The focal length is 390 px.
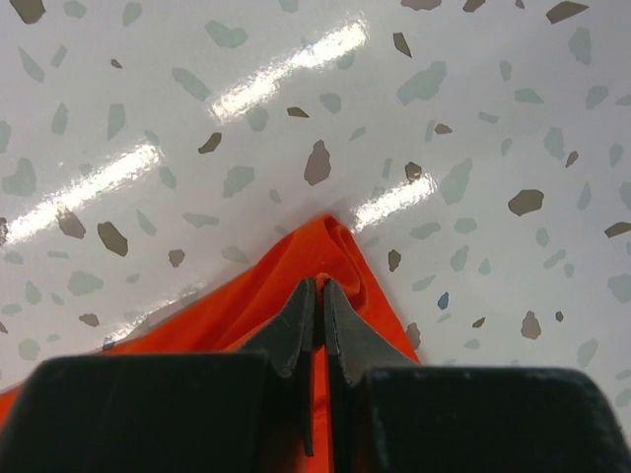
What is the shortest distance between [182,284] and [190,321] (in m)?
0.02

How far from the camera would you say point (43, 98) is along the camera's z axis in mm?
180

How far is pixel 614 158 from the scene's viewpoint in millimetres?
201

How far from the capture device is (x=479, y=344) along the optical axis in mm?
238

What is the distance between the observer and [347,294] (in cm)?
21.5

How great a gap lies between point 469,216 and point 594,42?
9.8 cm

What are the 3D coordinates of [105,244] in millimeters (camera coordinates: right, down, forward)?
(-116, 1, 206)

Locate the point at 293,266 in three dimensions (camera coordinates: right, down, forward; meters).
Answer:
(-0.016, 0.013, 0.211)

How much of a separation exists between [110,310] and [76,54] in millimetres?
133

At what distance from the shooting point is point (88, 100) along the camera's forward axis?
0.593 feet

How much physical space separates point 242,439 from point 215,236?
7.13 inches

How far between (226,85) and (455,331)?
0.19 meters

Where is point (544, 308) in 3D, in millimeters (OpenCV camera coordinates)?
(133, 40, 231)

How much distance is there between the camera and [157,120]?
185 millimetres

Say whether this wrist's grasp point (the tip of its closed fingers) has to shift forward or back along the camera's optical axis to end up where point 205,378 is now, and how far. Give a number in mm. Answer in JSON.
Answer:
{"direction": "back", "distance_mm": 117}

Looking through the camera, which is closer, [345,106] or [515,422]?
[515,422]

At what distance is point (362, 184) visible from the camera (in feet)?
0.66

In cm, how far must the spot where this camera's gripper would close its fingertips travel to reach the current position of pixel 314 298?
2.7

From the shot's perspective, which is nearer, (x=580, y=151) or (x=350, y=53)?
(x=350, y=53)

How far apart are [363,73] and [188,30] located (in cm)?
8.1

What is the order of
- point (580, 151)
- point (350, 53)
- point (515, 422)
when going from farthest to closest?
point (580, 151) → point (350, 53) → point (515, 422)

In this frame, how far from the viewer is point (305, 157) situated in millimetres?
194

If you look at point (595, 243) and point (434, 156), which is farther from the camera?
point (595, 243)

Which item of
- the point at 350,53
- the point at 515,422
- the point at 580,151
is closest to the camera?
the point at 515,422

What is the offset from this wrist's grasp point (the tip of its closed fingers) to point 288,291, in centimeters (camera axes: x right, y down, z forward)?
(-1.8, 0.9, 6.6)

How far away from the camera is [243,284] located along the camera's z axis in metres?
0.21

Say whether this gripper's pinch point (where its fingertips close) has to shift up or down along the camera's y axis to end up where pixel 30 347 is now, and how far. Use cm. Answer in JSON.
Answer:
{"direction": "down", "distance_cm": 4.4}
